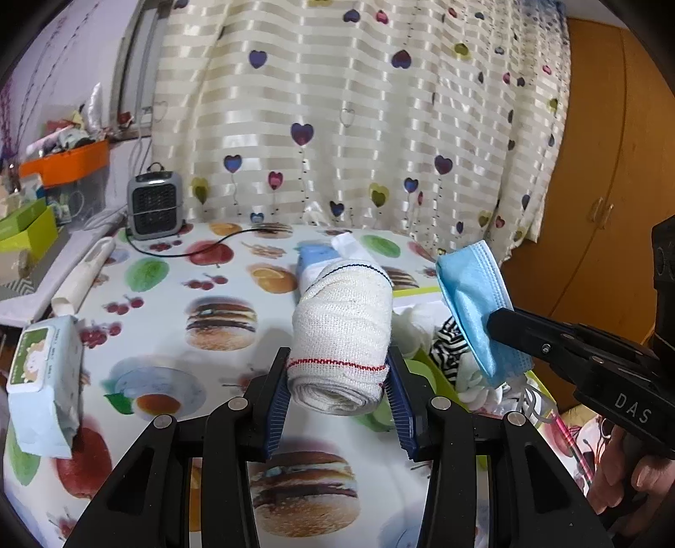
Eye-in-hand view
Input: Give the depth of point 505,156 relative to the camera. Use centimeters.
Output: Looks like 73.1cm.
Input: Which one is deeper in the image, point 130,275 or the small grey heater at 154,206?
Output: That's the small grey heater at 154,206.
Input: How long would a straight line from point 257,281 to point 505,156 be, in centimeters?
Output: roughly 95.1cm
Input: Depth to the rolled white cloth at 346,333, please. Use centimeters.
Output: 10.2cm or so.
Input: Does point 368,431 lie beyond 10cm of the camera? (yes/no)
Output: Yes.
